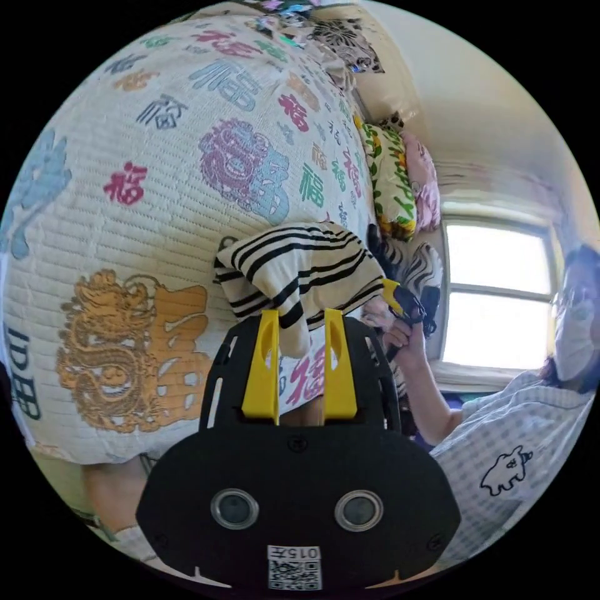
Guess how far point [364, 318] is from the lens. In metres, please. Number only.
0.860
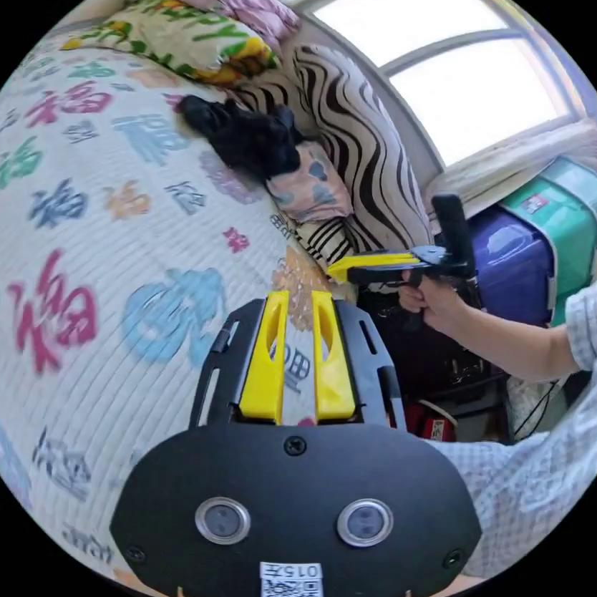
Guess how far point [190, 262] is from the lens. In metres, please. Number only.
0.279
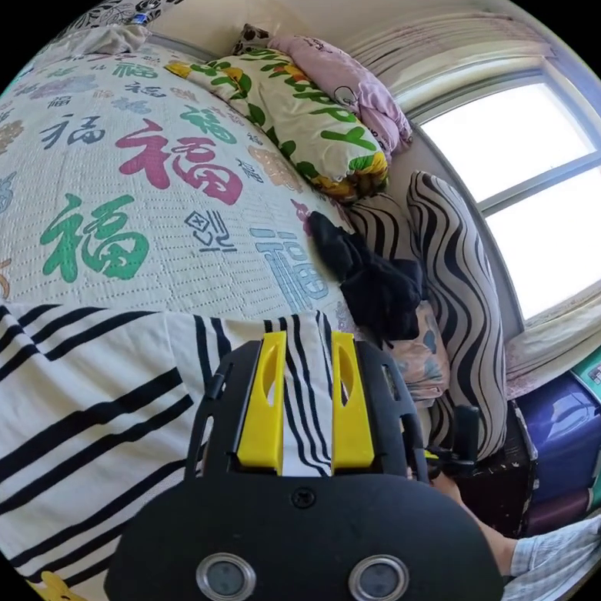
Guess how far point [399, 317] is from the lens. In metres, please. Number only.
0.486
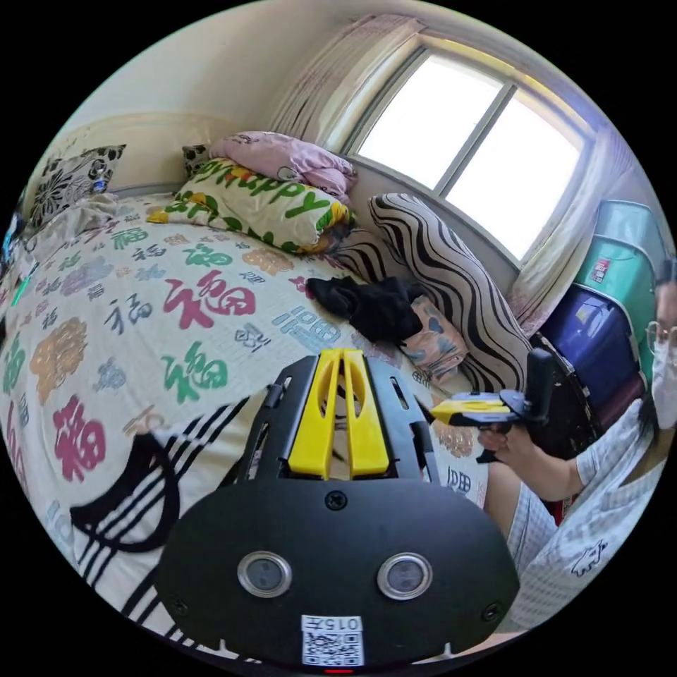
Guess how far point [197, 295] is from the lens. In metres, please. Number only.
0.404
